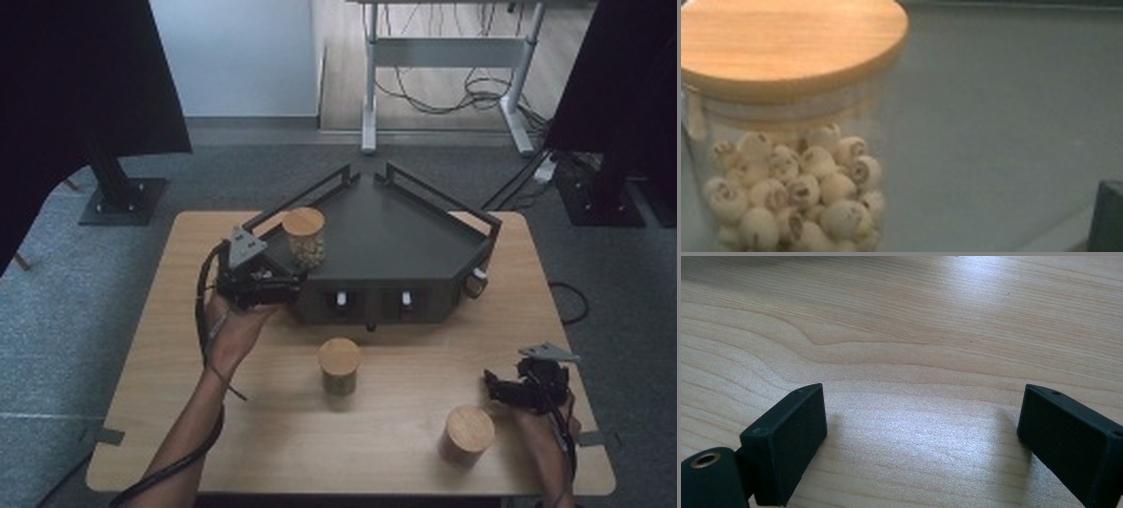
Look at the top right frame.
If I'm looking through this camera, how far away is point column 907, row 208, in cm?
21.1 centimetres

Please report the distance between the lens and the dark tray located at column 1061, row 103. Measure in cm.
28.2 centimetres

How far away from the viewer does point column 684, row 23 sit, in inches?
5.5 inches

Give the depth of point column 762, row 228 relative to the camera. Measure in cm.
14.5 centimetres

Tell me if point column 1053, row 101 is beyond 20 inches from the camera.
no

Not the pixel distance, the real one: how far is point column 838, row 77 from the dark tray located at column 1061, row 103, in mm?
185 millimetres

